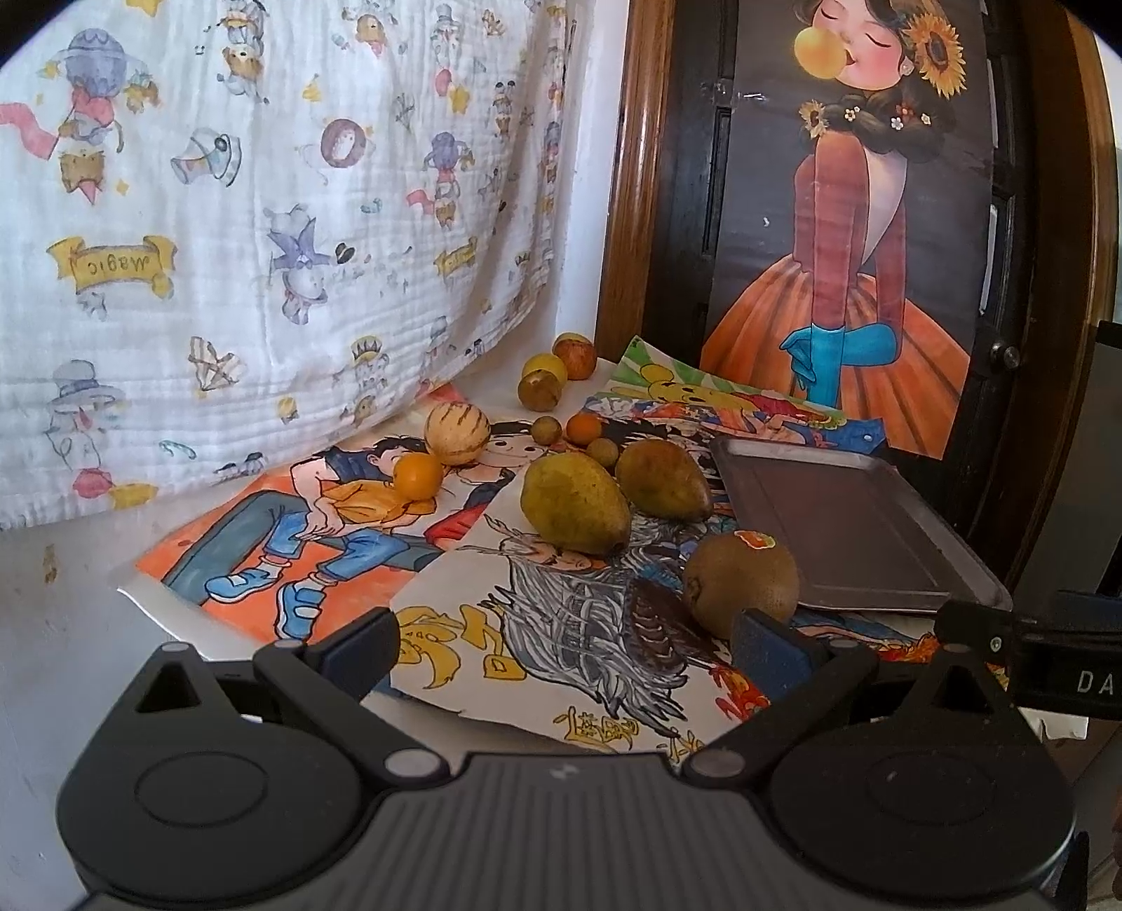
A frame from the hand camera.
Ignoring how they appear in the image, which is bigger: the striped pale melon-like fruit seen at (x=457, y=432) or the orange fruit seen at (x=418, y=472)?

the striped pale melon-like fruit

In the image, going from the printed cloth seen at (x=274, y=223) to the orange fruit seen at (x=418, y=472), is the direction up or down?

down

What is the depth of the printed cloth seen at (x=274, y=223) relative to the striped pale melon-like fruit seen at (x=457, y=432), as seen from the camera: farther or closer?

closer

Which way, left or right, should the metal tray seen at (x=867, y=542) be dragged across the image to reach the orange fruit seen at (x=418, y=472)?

left

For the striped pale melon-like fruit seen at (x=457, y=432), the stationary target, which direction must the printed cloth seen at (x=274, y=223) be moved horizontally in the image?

right

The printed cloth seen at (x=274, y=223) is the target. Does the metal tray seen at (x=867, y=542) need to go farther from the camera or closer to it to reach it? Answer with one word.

closer

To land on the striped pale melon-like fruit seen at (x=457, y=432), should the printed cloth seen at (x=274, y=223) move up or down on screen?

down

